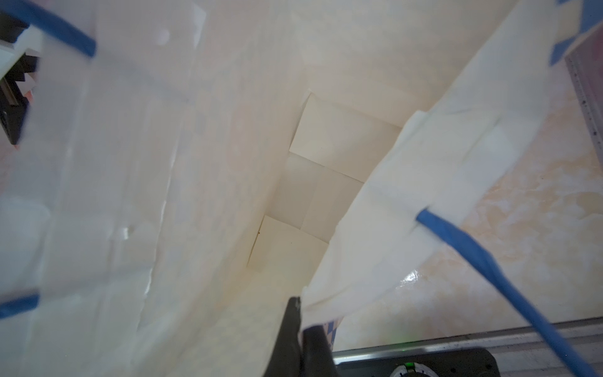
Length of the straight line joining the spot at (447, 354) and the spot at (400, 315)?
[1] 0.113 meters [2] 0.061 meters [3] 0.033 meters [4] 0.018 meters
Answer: 2
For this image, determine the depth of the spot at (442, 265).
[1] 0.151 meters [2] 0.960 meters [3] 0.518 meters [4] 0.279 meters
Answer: 4
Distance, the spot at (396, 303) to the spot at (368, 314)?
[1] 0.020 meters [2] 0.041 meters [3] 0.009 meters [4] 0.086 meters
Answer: 2
